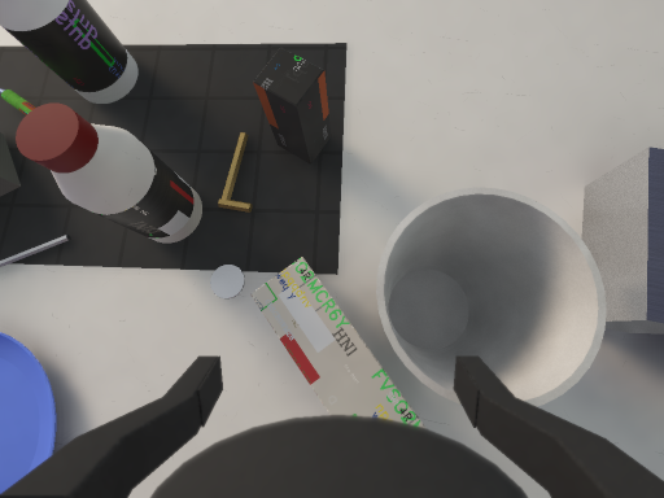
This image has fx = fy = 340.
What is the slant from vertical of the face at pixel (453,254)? Approx. 7 deg.
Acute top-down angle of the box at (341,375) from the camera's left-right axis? Approx. 54 deg.
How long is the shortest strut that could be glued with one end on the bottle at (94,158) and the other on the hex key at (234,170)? Approx. 0.014m.
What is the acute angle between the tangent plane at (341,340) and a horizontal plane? Approx. 0 deg.
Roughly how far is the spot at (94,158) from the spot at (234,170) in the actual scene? Approx. 0.107m.
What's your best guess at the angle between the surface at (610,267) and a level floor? Approx. 90 deg.
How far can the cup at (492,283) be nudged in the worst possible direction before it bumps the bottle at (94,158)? Approx. 0.142m.
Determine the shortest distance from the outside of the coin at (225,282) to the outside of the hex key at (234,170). Approx. 0.042m.
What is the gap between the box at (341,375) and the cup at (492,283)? Approx. 0.015m.
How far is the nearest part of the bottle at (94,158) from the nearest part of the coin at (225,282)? Approx. 0.036m.
